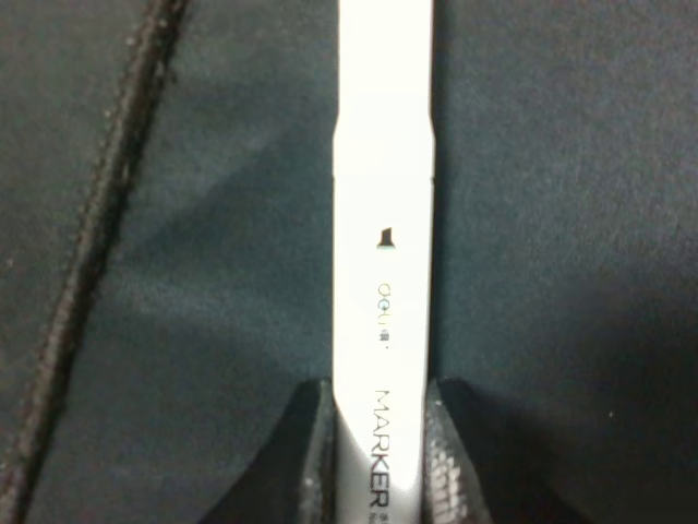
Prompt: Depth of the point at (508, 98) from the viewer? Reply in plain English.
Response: The depth of the point at (508, 98) is 4.6 inches.

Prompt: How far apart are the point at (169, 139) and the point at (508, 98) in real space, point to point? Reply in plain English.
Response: distance from the point at (169, 139) to the point at (508, 98) is roughly 2.3 inches

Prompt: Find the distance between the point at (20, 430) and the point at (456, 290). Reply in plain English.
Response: The point at (456, 290) lies at a distance from the point at (20, 430) of about 3.2 inches.

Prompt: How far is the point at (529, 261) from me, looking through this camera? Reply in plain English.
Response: The distance between the lens and the point at (529, 261) is 4.8 inches.

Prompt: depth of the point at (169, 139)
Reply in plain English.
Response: The distance between the lens and the point at (169, 139) is 4.4 inches.

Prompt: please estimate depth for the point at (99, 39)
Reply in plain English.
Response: The estimated depth of the point at (99, 39) from the camera is 4.2 inches.

